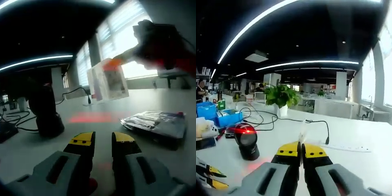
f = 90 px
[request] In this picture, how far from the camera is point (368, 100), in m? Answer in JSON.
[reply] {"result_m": 2.11}
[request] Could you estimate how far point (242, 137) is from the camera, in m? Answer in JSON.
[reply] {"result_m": 0.23}
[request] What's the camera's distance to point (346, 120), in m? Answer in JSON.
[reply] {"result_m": 0.73}
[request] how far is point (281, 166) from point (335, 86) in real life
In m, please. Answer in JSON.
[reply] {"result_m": 5.06}
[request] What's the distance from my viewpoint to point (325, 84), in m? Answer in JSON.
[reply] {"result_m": 4.63}
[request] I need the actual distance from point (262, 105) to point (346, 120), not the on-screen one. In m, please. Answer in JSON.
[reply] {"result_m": 1.18}
